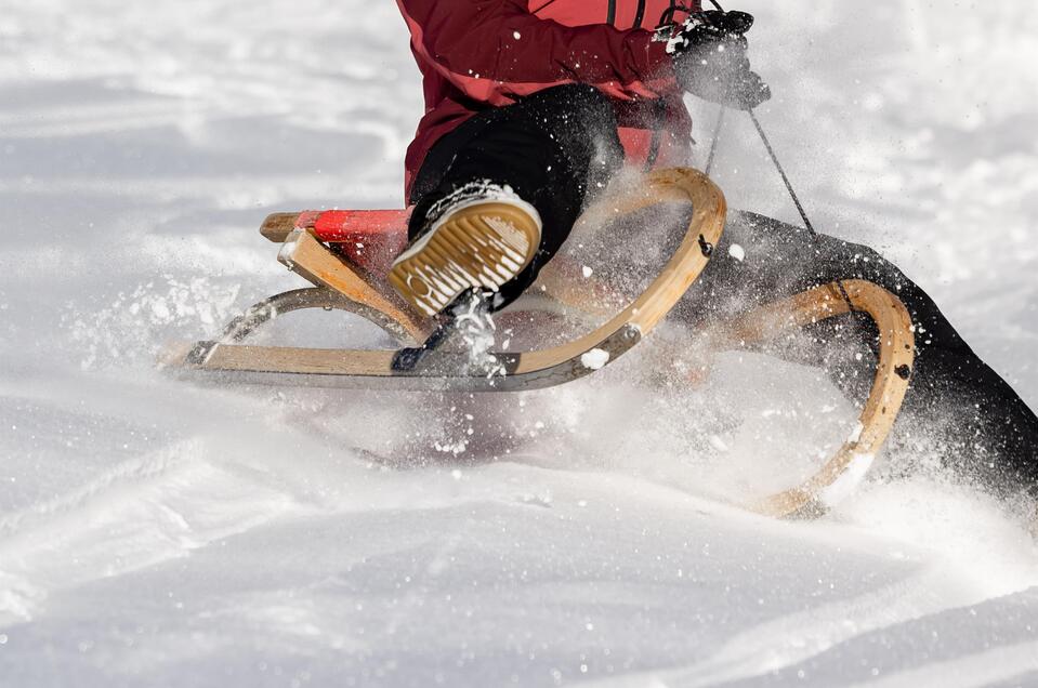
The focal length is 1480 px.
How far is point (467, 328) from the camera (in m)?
2.34
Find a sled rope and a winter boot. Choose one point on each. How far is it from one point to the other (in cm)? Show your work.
Sled rope: at (797, 199), depth: about 260.5 cm
Winter boot: at (468, 247), depth: about 223.5 cm
Gap across the image: about 57.5 cm
Depth gap = 260.5 - 223.5 = 37.0 cm
Total distance = sqrt(gap across the image^2 + depth gap^2) = sqrt(57.5^2 + 37.0^2) = 68.4 cm
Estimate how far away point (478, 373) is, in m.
2.35
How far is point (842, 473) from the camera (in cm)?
223.3
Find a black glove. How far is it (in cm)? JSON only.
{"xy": [717, 60], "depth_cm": 233.5}
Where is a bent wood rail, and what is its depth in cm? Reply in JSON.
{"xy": [451, 362], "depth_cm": 237.1}
